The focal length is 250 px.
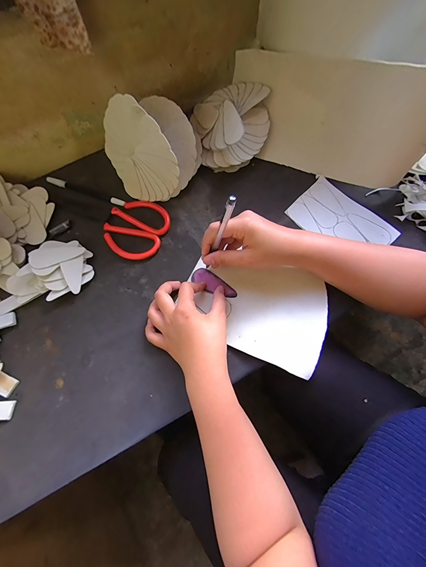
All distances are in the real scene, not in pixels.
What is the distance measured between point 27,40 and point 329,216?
17.91 inches

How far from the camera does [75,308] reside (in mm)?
353

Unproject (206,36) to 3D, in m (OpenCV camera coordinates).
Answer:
(-0.010, -0.382, 0.381)

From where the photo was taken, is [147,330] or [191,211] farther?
[191,211]

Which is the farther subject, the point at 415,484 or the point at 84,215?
the point at 84,215

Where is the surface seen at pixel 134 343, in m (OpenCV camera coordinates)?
(-0.106, 0.080, 0.331)

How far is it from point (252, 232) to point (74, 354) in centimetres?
28.0

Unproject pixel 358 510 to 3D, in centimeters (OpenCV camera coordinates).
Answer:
(13.2, 20.7, 22.4)

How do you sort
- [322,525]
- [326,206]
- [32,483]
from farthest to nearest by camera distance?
[326,206], [32,483], [322,525]

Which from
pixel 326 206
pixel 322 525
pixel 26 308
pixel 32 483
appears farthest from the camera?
pixel 326 206

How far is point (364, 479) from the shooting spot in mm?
246

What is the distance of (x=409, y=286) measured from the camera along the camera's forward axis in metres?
0.297

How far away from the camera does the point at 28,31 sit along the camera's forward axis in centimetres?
28.7

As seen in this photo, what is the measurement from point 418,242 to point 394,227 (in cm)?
4.2

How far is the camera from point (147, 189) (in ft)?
1.260

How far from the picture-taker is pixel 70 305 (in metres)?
0.354

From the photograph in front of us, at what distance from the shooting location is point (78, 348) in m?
0.332

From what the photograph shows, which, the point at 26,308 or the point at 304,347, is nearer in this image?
the point at 304,347

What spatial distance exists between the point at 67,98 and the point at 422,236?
0.563m

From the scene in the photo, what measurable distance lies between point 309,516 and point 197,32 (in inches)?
27.81

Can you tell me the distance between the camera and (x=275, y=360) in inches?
12.49

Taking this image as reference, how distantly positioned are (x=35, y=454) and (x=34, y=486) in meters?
0.031

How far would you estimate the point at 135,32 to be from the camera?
338 millimetres
